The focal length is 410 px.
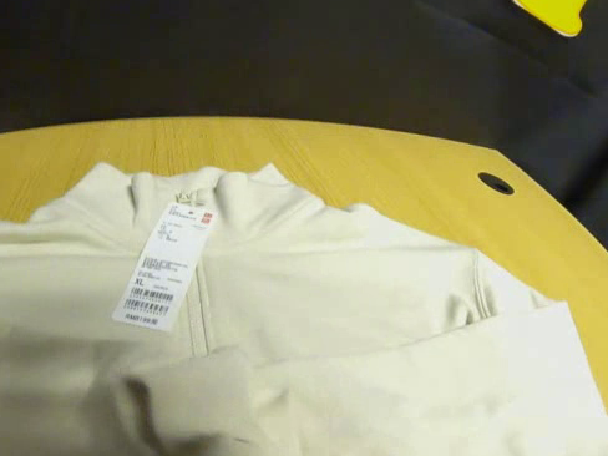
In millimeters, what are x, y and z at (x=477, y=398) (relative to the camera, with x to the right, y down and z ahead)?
(100, 99, 187)

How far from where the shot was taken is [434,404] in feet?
0.585

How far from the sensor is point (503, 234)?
39.2 cm

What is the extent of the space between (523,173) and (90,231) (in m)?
0.612

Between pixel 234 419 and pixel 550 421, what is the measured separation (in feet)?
0.626

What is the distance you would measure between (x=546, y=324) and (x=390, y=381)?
0.542ft

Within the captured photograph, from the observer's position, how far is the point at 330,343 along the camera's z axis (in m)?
0.198

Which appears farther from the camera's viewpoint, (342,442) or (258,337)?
(258,337)

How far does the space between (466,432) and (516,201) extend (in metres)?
0.401

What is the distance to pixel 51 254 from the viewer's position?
0.219m

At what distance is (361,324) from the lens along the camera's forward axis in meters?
0.215

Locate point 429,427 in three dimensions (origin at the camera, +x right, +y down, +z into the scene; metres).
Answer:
(0.065, 0.105, 0.165)

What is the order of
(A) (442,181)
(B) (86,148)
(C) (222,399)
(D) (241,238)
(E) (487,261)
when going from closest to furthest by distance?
(C) (222,399) → (D) (241,238) → (E) (487,261) → (B) (86,148) → (A) (442,181)

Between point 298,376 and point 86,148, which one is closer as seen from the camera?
point 298,376

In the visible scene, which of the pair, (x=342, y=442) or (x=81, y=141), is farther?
(x=81, y=141)

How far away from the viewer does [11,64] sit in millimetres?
303

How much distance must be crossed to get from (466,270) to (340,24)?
1.021ft

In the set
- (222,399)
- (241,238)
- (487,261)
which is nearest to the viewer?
(222,399)

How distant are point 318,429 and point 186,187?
8.99 inches

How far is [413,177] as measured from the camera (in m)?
0.437

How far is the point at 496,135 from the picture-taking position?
584 mm

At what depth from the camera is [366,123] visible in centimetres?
52.8

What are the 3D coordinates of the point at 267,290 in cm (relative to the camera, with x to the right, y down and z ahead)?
(-2.1, 4.1, 22.5)
